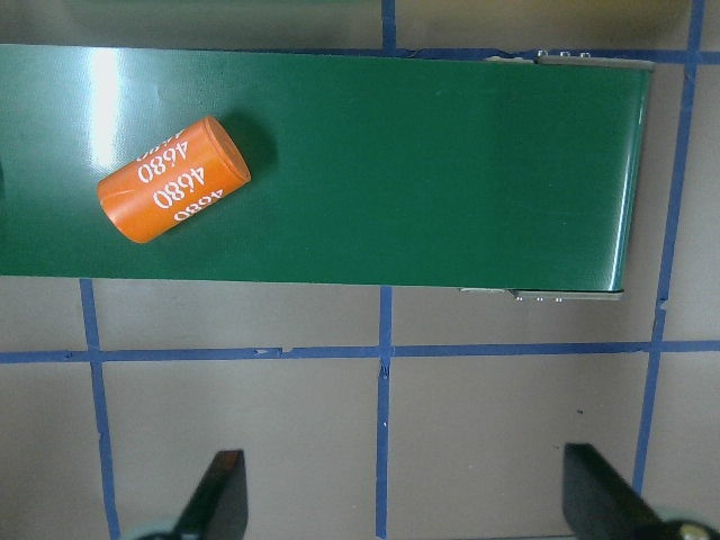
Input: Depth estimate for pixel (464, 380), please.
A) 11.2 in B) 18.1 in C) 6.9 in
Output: B) 18.1 in
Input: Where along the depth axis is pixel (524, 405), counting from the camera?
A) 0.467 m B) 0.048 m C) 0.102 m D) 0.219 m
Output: A) 0.467 m
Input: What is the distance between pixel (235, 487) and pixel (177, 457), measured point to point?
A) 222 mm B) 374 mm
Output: B) 374 mm
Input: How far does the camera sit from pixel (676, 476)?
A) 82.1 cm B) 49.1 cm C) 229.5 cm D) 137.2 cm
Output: B) 49.1 cm
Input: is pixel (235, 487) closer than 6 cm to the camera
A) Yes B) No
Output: B) No
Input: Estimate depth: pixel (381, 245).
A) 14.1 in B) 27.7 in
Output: A) 14.1 in
